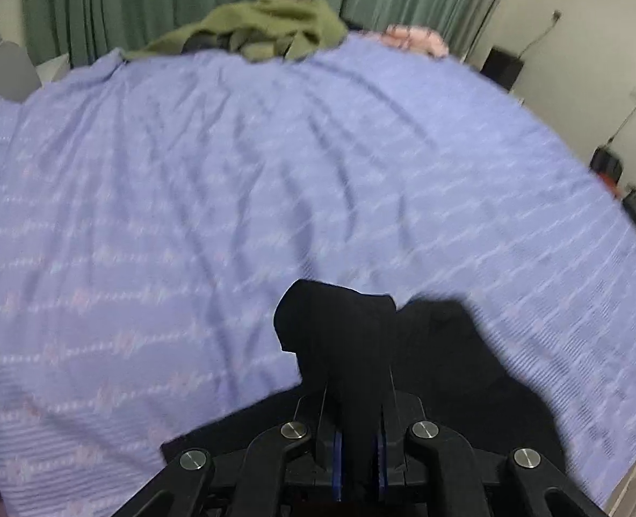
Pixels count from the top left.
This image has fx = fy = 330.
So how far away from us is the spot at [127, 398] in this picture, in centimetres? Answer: 27.1
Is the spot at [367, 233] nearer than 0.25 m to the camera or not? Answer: No
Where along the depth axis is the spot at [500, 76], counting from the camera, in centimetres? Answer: 222.0
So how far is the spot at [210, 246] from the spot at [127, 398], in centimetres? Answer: 23.2
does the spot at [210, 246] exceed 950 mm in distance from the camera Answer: No
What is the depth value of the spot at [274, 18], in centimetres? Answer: 89.6
